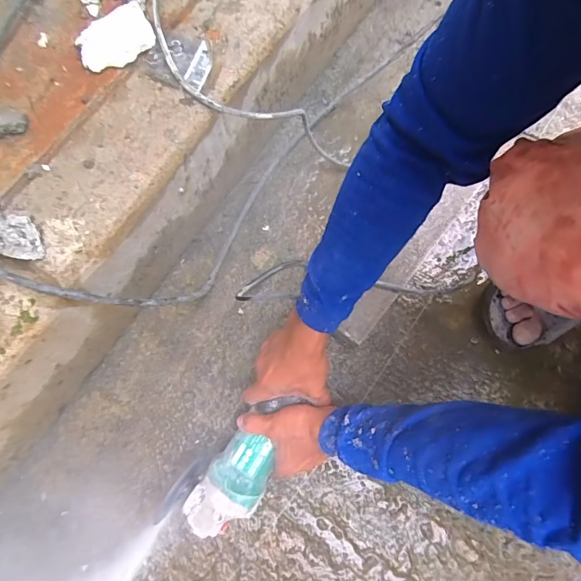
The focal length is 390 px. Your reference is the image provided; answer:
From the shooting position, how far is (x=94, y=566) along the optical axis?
19.95 inches

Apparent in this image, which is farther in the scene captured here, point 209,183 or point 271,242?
point 271,242

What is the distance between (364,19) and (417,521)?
821 millimetres

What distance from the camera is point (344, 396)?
0.558m

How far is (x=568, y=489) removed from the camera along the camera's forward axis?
25.6 centimetres

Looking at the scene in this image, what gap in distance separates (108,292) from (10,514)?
321 millimetres

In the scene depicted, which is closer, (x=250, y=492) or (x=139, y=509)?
(x=250, y=492)

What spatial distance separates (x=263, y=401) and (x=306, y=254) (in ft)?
0.773

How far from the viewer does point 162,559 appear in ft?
1.698

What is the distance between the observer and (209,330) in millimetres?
582

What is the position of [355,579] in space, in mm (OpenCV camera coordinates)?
(82, 364, 513)

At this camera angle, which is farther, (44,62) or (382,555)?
(382,555)

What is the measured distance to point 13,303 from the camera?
40.5cm

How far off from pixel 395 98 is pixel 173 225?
13.23 inches

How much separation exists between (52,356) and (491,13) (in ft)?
1.686

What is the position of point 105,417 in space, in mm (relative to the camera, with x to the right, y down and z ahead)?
(-257, 175, 556)

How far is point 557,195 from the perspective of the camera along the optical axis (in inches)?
9.17

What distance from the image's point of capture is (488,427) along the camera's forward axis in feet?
1.016

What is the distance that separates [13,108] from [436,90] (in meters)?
0.469

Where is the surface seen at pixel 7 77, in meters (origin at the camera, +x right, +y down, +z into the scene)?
(-0.338, -0.255, 0.460)

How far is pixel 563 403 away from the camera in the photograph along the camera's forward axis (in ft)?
1.828
